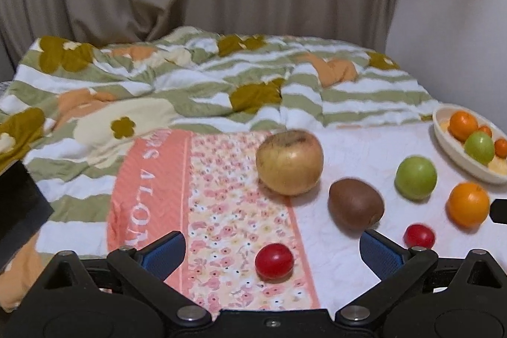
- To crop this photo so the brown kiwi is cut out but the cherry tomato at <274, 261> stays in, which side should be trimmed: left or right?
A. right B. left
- A.
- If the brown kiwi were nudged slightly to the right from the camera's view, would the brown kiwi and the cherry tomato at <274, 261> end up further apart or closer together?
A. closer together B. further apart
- B.
